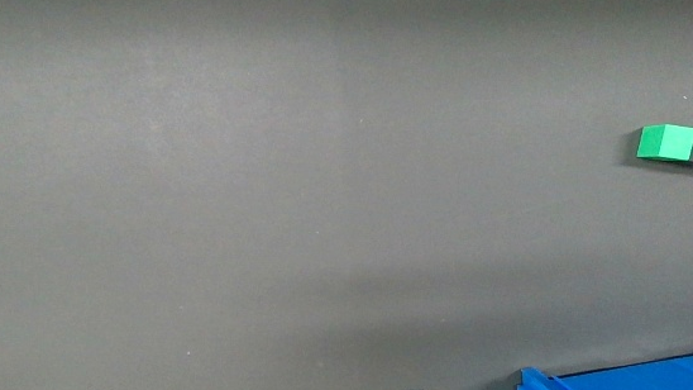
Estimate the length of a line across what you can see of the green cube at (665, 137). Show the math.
True size ≈ 3.8 cm
Edges: (664, 160), (666, 125)
Apparent size = √((666 − 664)² + (160 − 125)²) = 35 px
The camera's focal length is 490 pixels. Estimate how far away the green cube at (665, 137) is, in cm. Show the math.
Distance = focal length × true size / apparent size = 490 × 3.8 / 35 = 53.2 cm
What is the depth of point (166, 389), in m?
0.60
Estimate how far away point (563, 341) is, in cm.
59.5
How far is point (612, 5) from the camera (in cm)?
53.8
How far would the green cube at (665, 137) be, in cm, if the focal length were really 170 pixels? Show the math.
Distance = focal length × true size / apparent size = 170 × 3.8 / 35 = 18.5 cm
